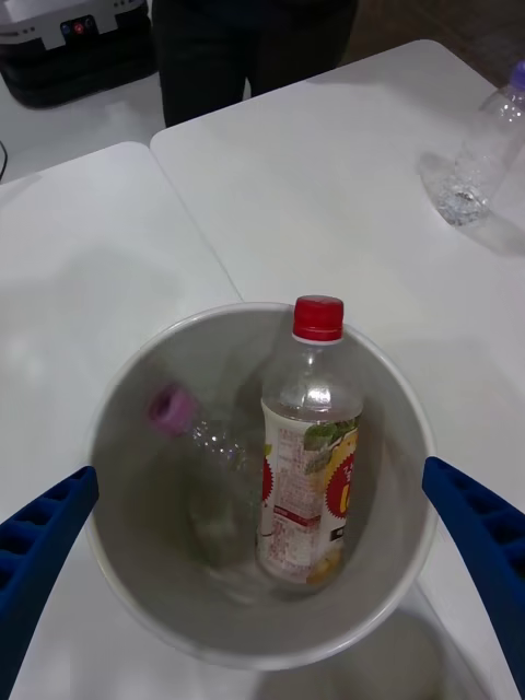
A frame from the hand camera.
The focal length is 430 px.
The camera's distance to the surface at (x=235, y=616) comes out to 27.0 cm.
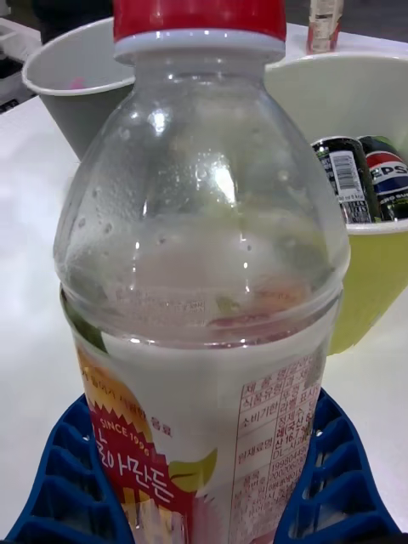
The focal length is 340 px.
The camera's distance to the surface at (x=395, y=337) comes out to 38.1 cm.
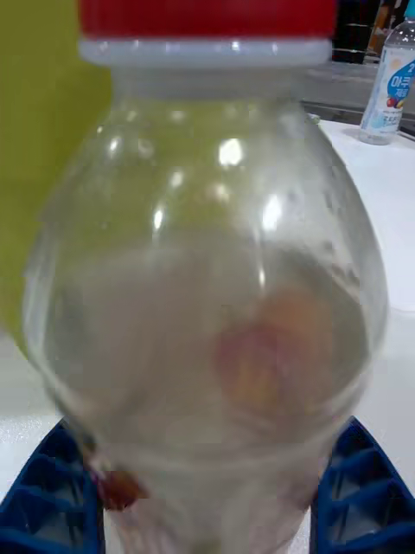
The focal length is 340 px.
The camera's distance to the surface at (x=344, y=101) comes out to 382.8 cm.
